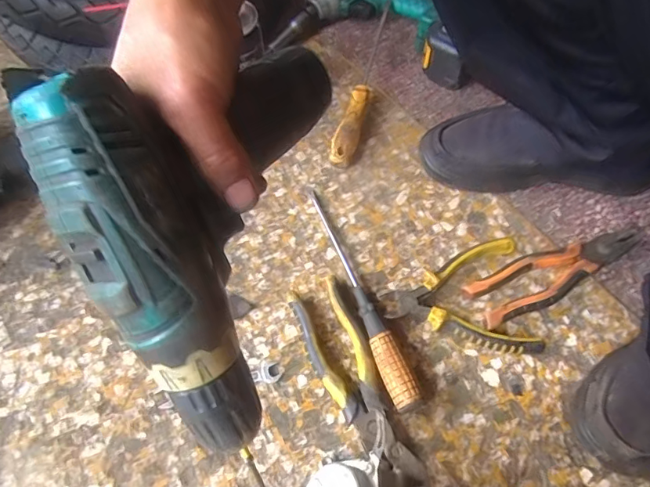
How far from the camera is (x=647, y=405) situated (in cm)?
41.1

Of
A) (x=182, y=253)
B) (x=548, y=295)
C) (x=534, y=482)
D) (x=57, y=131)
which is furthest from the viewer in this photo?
(x=548, y=295)

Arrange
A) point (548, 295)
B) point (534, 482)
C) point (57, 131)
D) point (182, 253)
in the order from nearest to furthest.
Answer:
point (57, 131), point (182, 253), point (534, 482), point (548, 295)

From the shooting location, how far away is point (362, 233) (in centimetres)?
53.4

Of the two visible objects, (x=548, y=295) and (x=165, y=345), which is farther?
(x=548, y=295)

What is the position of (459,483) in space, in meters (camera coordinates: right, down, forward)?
(0.115, 0.205, 0.422)

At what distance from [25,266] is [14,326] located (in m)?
0.065

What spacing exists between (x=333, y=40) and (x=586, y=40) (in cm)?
35.7

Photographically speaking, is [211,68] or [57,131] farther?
[211,68]

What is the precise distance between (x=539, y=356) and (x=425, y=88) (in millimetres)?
350

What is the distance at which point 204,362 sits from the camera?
0.741ft

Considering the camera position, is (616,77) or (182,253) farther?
(616,77)

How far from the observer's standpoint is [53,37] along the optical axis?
1.773 feet

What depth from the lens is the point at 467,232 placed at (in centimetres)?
53.3

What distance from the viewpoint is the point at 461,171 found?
1.758ft

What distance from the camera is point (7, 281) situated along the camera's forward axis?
509 mm

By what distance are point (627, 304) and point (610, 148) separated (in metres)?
0.161

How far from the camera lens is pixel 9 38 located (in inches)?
22.61

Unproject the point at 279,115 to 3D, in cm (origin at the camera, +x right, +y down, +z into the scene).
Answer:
(-2.7, -7.6, 29.4)

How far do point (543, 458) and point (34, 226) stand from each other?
556 millimetres

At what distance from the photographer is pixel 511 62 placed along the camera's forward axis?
420 mm

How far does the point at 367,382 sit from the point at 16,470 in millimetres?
313

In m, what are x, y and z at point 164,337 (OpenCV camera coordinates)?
(-0.070, 0.041, 0.215)
